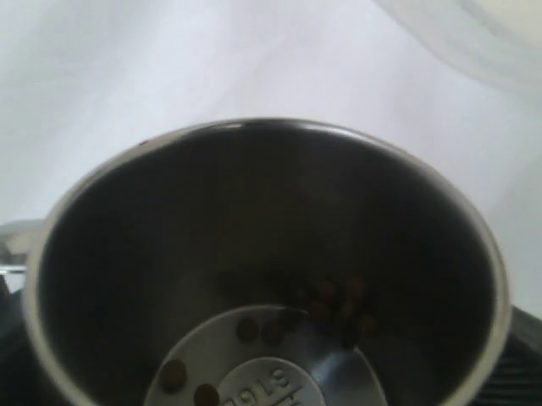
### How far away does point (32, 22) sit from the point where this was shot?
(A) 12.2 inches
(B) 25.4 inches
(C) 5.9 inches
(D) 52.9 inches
A

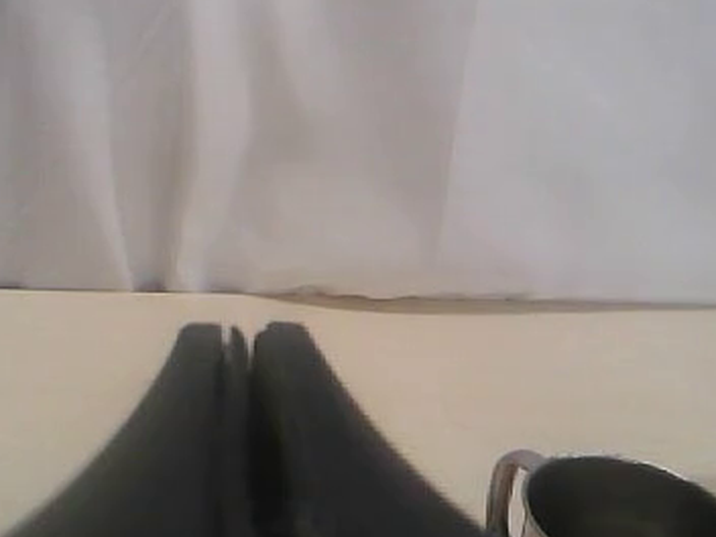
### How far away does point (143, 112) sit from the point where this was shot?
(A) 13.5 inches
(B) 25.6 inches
B

